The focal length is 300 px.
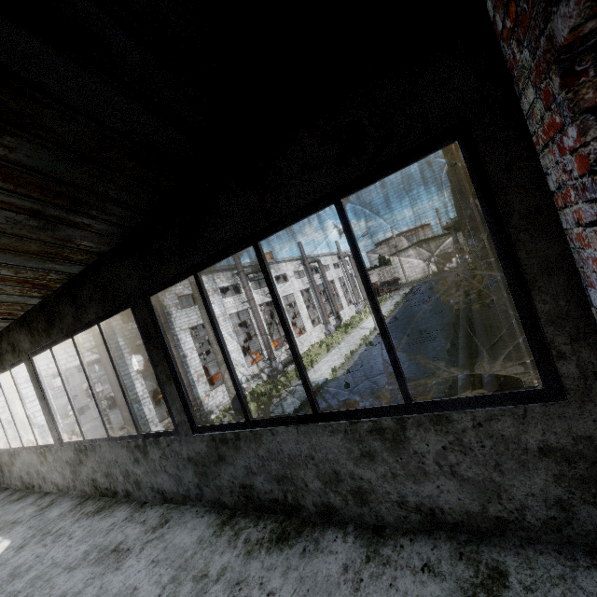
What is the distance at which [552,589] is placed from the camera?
4.81ft

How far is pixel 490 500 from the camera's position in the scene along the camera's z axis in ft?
5.86

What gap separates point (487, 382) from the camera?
10586mm

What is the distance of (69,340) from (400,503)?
19161mm

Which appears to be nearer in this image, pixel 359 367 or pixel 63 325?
pixel 63 325

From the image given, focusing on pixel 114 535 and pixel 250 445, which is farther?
pixel 114 535

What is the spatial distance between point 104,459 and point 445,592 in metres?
4.23

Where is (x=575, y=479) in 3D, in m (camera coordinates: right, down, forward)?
(1.45, 0.95, 1.57)

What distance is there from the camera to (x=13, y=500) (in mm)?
5477

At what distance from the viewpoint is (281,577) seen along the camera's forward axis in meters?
2.04

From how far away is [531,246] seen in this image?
1.48 m

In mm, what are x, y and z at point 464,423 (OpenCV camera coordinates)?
(986, 747, 1777)

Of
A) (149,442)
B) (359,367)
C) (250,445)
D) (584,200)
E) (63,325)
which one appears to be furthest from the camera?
(359,367)

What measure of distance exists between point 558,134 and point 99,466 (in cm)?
566

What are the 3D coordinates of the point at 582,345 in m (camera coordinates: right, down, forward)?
(1.38, 0.23, 1.45)

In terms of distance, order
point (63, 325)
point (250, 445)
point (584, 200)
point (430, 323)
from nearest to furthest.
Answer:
point (584, 200) → point (250, 445) → point (63, 325) → point (430, 323)

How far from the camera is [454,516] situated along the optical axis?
1.91 meters

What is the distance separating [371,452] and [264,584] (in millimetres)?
1146

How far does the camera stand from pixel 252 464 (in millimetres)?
2697

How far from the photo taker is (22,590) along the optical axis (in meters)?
2.88

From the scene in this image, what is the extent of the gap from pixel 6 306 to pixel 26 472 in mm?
3719

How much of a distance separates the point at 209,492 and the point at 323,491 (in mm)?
1403

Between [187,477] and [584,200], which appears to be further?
[187,477]
